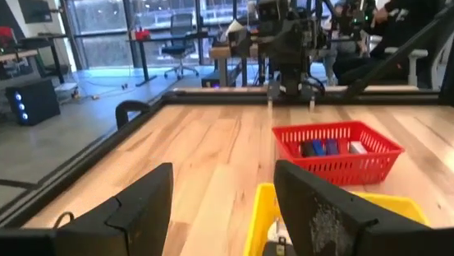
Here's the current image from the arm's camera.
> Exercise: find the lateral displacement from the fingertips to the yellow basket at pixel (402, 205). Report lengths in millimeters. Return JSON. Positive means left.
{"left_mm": -186}
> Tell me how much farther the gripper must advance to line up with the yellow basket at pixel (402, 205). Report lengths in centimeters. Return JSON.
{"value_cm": 12.0}
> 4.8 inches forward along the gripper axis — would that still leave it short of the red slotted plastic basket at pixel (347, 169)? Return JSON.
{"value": true}
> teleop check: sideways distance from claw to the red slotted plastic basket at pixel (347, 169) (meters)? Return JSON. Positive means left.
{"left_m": -0.185}
